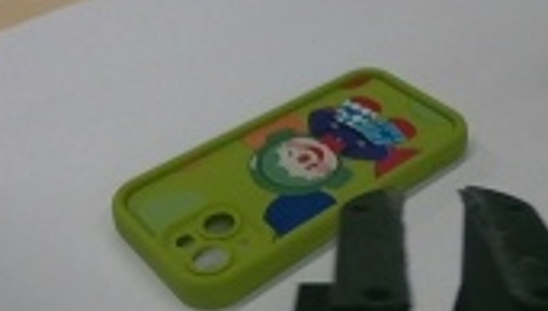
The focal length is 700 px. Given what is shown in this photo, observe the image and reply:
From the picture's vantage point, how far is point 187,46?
421 mm

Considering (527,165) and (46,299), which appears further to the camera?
(527,165)

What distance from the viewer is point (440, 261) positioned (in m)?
0.27

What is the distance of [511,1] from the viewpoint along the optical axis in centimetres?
44.8

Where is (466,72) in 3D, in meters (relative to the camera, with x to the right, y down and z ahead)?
(0.108, -0.047, 0.382)

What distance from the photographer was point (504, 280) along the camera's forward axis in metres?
0.08

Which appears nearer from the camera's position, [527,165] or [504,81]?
[527,165]

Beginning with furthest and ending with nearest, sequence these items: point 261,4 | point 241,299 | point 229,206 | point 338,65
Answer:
point 261,4 > point 338,65 > point 229,206 > point 241,299

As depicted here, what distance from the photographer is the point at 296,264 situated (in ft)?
0.89

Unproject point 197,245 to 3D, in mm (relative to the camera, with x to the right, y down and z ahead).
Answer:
(-28, 35, 272)

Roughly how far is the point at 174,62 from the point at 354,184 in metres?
0.16

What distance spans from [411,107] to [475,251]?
25.0 cm

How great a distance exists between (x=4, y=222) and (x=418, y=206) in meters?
0.17

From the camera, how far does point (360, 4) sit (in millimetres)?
454

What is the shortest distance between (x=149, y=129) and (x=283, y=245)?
0.386ft

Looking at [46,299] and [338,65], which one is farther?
[338,65]

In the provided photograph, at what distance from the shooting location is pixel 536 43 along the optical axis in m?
0.40

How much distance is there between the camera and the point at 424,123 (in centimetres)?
32.6

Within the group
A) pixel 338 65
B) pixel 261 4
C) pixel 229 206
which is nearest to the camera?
pixel 229 206

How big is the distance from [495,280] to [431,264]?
191 mm

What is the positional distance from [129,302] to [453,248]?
0.13m

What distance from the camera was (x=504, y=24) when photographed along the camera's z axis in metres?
0.42

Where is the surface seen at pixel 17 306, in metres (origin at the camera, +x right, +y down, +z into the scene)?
(-0.093, 0.056, 0.268)
